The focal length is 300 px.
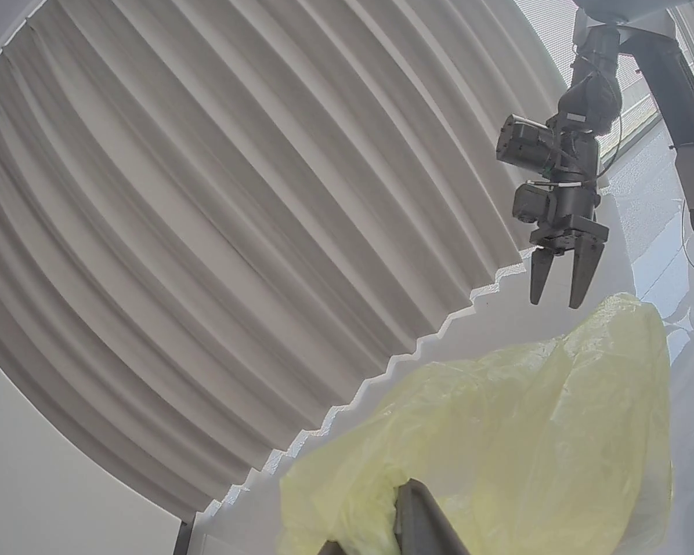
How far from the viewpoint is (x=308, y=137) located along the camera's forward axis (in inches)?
47.62

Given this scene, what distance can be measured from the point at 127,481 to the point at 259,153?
2.010 meters

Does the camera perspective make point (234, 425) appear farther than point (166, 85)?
Yes

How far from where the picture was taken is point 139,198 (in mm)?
1158

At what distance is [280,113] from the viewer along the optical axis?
1161 mm

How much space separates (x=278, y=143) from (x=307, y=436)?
143.1 cm

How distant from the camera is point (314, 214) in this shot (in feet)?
4.244

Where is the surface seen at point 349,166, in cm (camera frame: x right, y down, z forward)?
(0.5, -47.0, 125.2)

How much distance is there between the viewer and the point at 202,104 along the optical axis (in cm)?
110.3

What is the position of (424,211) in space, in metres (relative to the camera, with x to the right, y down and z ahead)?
(0.347, -0.307, 1.343)

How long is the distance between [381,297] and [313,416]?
2.385 feet

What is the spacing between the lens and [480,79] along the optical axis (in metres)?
1.198

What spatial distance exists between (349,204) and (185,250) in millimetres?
722

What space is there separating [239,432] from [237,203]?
1190mm

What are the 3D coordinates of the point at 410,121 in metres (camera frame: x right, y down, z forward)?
(0.259, -0.688, 1.238)

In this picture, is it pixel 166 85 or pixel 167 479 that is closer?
pixel 166 85

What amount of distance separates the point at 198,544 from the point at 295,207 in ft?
6.613

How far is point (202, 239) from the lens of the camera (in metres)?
1.257

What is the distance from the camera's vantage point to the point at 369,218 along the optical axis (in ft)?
4.312

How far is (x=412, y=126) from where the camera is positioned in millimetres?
1244
